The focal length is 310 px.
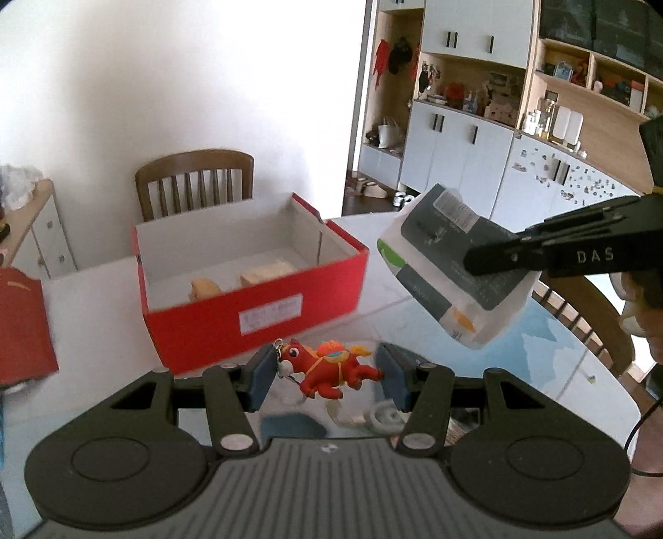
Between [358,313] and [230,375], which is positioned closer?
[230,375]

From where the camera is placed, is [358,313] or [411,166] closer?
[358,313]

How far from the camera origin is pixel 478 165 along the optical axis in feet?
6.49

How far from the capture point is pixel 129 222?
101.1 centimetres

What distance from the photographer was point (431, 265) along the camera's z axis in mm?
204

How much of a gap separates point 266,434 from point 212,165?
1.01 meters

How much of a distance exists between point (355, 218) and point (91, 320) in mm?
576

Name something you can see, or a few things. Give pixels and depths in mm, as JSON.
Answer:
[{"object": "red toy horse", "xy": [329, 369], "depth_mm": 143}, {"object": "open red box", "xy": [257, 311], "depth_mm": 339}]

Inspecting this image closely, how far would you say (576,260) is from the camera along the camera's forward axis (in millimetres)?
114

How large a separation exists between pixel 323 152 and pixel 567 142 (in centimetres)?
175.1

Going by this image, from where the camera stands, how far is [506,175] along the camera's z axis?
1810 mm

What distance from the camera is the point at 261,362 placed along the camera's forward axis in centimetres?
12.0

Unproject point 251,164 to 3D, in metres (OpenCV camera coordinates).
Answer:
(-0.280, -0.411, 1.066)

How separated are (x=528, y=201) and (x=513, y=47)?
1.09 m

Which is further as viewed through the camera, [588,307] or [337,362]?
[588,307]

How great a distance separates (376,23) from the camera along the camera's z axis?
2207 mm

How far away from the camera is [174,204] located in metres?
1.07

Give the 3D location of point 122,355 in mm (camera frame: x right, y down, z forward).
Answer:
(-270, 103, 335)
